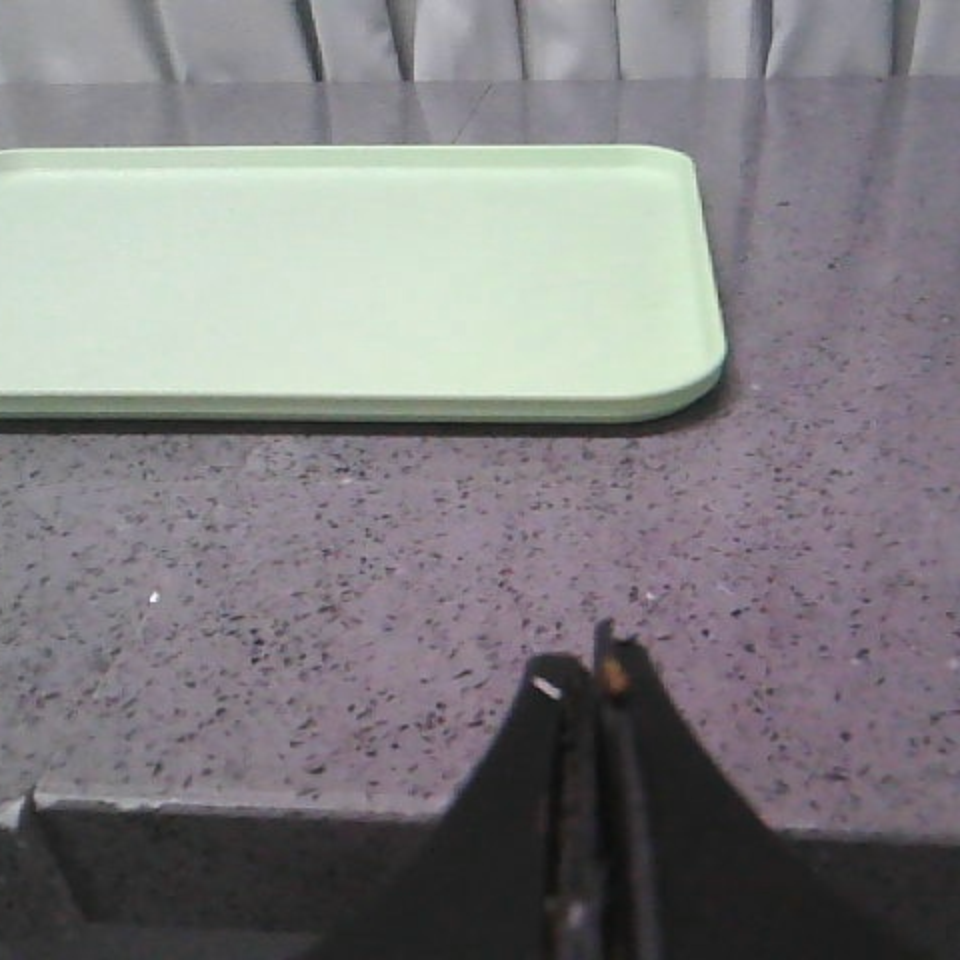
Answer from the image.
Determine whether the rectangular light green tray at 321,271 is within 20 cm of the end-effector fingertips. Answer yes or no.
No
